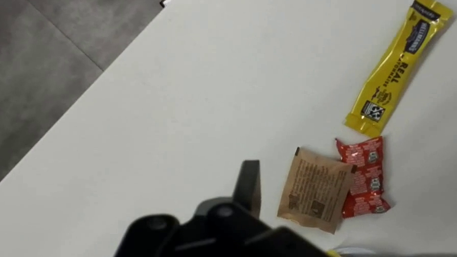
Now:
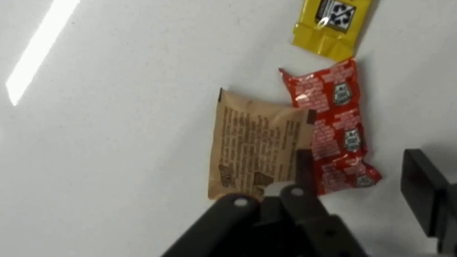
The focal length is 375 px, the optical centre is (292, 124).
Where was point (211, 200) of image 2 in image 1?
[278, 217]
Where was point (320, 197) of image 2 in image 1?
[350, 218]
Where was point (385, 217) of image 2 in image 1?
[389, 233]
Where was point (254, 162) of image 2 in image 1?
[314, 194]
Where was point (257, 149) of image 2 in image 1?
[317, 186]
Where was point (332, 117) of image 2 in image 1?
[365, 170]
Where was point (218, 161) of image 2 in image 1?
[289, 192]
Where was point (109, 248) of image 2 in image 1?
hidden
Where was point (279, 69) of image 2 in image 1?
[335, 138]
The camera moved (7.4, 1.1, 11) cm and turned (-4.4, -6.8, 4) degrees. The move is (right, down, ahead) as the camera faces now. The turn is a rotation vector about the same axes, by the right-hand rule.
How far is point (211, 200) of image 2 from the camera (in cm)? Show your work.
Same point in image 1: (278, 217)
Lens distortion: small
Without the rotation = (278, 217) rotated by (4.4, 6.8, -4) degrees = (328, 186)
Shift in x = 328 - 211 = 117 px
Pixels from centre = 328 - 292 = 36 px
Depth = (focal length × move right - pixels from centre × move ahead) / shift = (375 × 7.4 - 36 × 11) / 117 = (2775 - 396) / 117 = 2379 / 117 = 20.3 cm
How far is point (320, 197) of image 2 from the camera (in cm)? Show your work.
Same point in image 1: (350, 218)
Lens distortion: small
Without the rotation = (350, 218) rotated by (4.4, 6.8, -4) degrees = (401, 184)
Shift in x = 401 - 320 = 81 px
Pixels from centre = 401 - 292 = 109 px
Depth = (focal length × move right - pixels from centre × move ahead) / shift = (375 × 7.4 - 109 × 11) / 81 = (2775 - 1199) / 81 = 1576 / 81 = 19.5 cm
